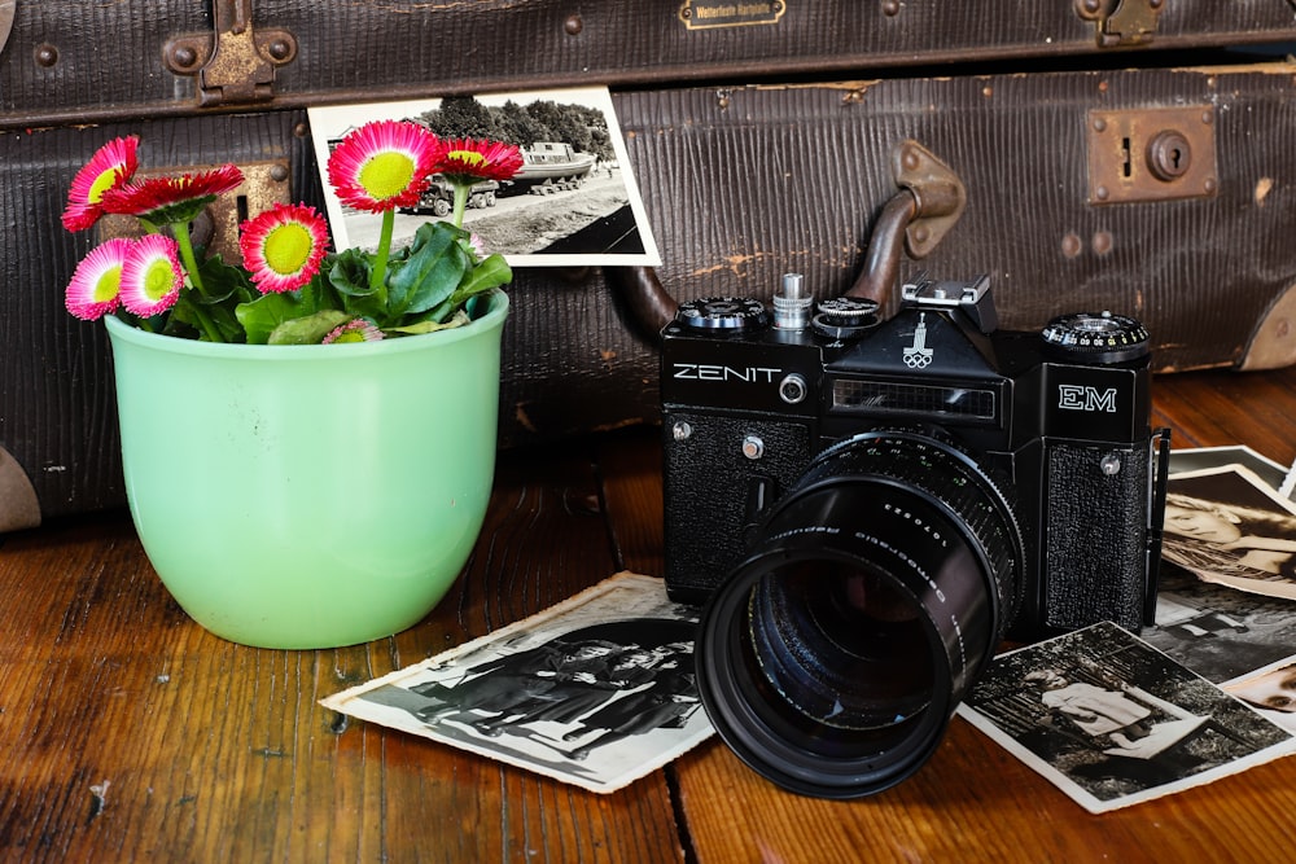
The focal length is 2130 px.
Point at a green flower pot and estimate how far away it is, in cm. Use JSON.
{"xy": [309, 474], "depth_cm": 56.7}
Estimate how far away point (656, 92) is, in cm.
70.5
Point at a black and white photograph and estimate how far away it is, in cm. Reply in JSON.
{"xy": [559, 691], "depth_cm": 57.7}
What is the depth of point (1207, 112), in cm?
76.5
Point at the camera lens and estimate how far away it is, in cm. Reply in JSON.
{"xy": [862, 615], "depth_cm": 56.7}
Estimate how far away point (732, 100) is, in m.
0.71
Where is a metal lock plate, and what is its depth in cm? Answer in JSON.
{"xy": [222, 209], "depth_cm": 66.7}
